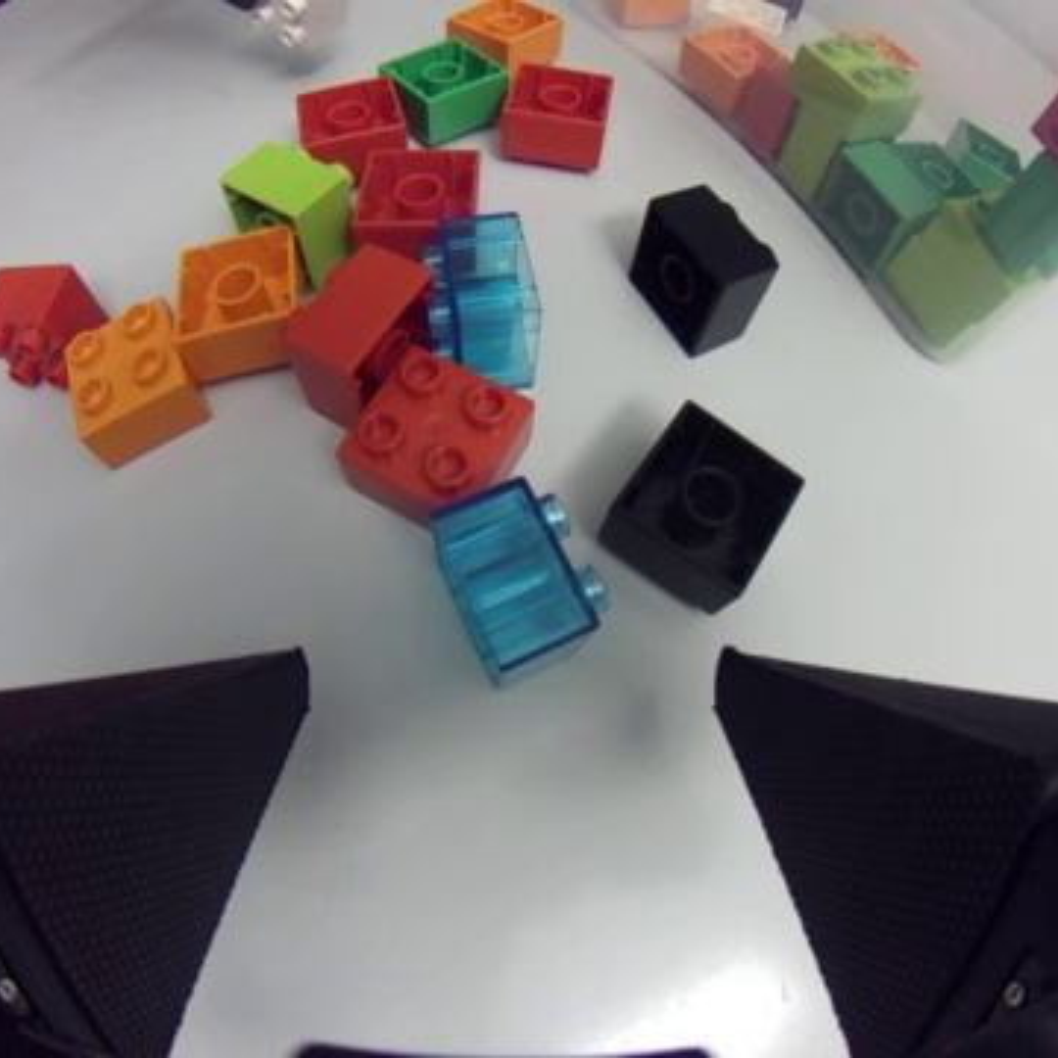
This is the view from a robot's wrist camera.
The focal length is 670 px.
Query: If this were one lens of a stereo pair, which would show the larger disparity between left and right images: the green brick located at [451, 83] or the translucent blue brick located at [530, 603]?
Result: The translucent blue brick.
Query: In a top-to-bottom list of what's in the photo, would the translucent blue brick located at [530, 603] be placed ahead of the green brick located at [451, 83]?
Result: No.
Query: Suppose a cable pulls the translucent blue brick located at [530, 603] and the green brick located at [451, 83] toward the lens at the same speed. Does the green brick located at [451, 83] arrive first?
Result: No.
